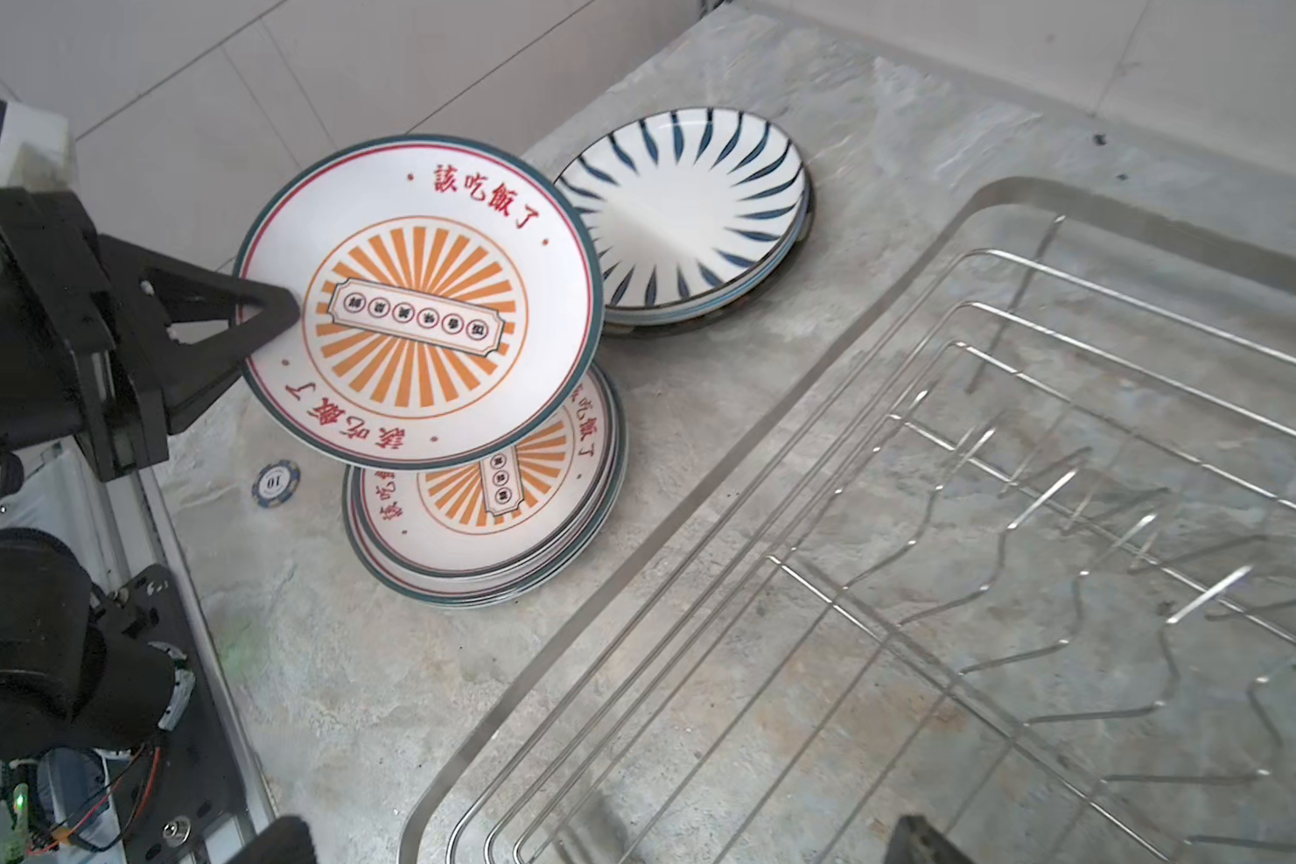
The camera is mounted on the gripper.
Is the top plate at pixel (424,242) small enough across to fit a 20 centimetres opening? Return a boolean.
True
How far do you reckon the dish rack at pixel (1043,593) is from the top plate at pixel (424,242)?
Approx. 37.2 centimetres
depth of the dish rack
Approx. 30.3 centimetres
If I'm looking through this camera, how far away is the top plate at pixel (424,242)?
Approx. 32.8 centimetres
